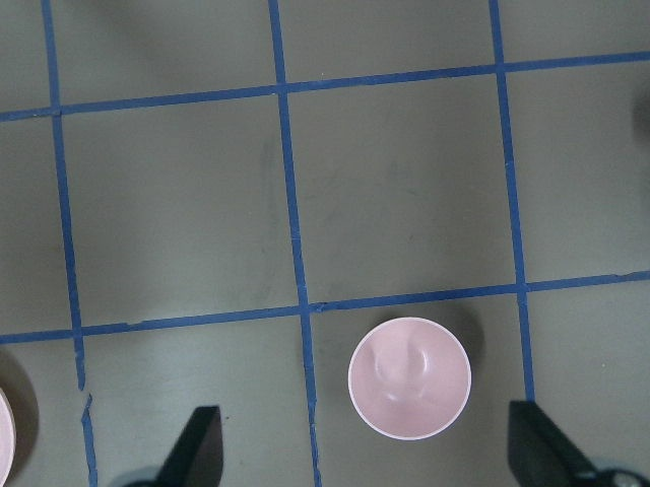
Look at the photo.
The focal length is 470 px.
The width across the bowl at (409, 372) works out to 119 mm.
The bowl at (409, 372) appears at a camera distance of 503 mm.
